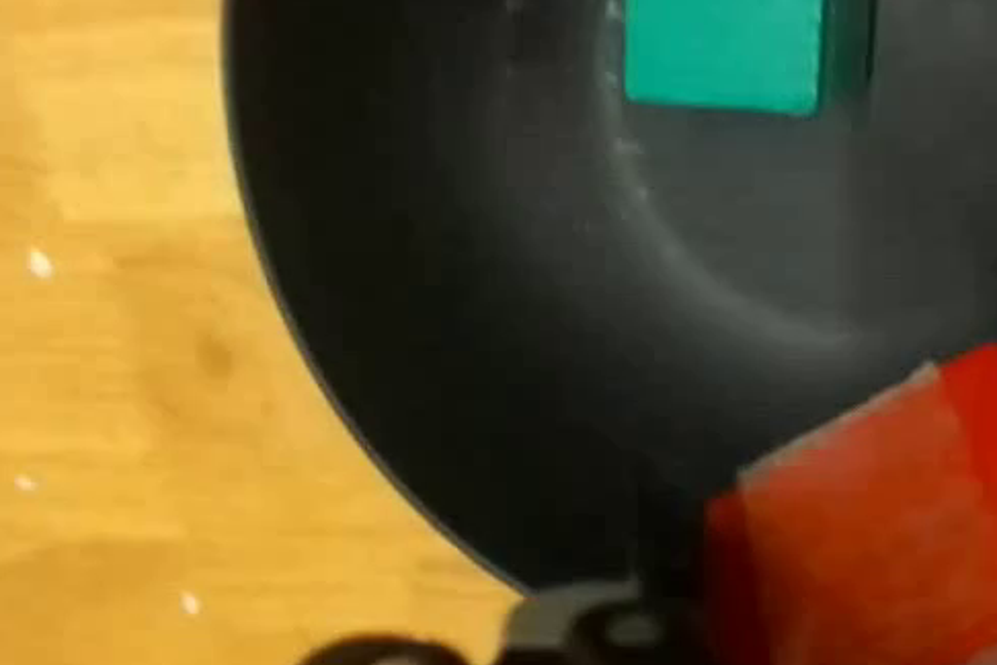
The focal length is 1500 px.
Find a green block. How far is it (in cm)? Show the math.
Position in the image: (747, 19)
Edges: (627, 26), (869, 35)
Apparent size = sqrt((869 - 627)^2 + (35 - 26)^2) = 242 px
True size: about 4.1 cm
Distance = focal length * true size / apparent size = 1500 * 4.1 / 242 = 25.4 cm
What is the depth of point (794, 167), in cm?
27.5
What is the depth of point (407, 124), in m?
0.265
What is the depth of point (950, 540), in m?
0.146
